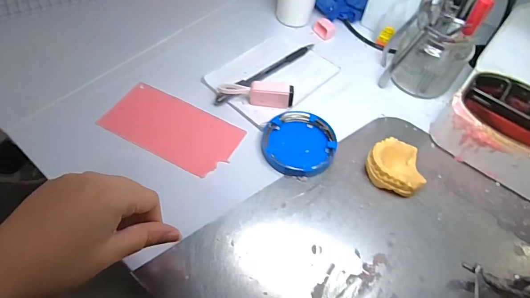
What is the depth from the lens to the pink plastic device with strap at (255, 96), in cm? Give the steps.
Opposite edges: (217, 89), (293, 96)
Physical size across the view ≈ 8.7 cm
Size in the image = √((293 - 217)² + (96 - 89)²) = 76 px
Focal length ≈ 360 px
Depth = focal length · physical size / size in the image = 360 · 8.7 / 76 = 41.2 cm
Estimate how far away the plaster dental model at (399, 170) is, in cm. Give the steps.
Opposite edges: (368, 176), (423, 176)
Physical size across the view ≈ 5.8 cm
Size in the image = 423 - 368 = 55 px
Depth = focal length · physical size / size in the image = 360 · 5.8 / 55 = 38.0 cm
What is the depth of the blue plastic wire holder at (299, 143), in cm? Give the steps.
Opposite edges: (260, 143), (337, 143)
Physical size across the view ≈ 8.3 cm
Size in the image = 337 - 260 = 77 px
Depth = focal length · physical size / size in the image = 360 · 8.3 / 77 = 38.8 cm
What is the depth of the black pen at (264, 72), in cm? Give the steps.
Opposite edges: (213, 102), (314, 43)
Physical size across the view ≈ 14.4 cm
Size in the image = √((314 - 213)² + (102 - 43)²) = 117 px
Depth = focal length · physical size / size in the image = 360 · 14.4 / 117 = 44.3 cm
